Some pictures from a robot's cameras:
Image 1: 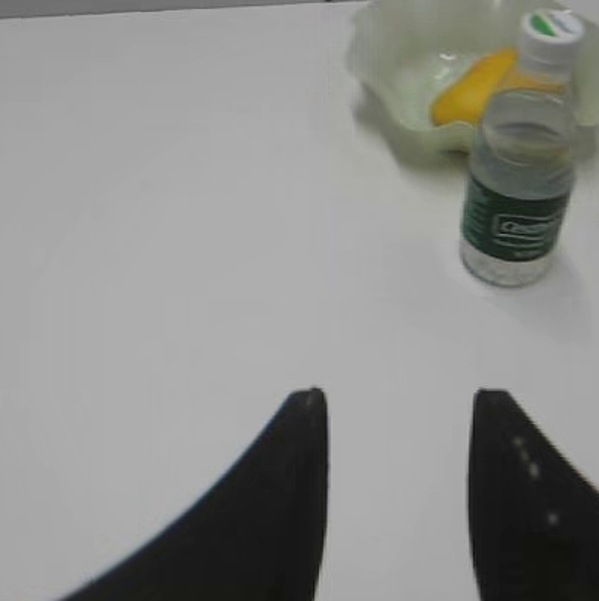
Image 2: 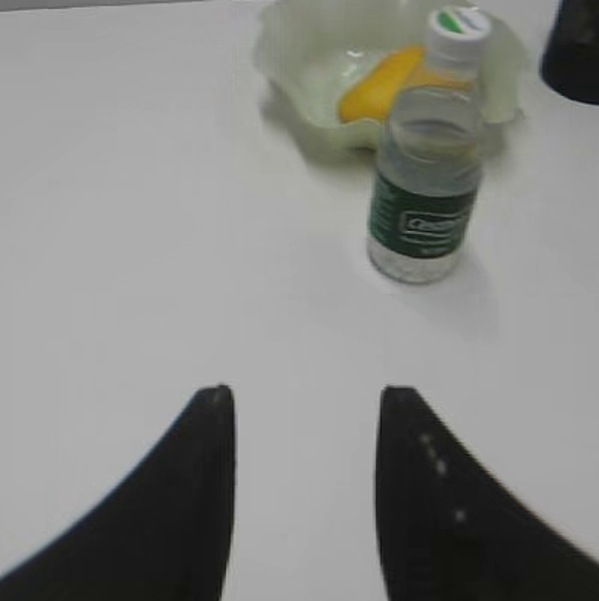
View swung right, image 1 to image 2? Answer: Yes.
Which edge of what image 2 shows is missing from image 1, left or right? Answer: Right.
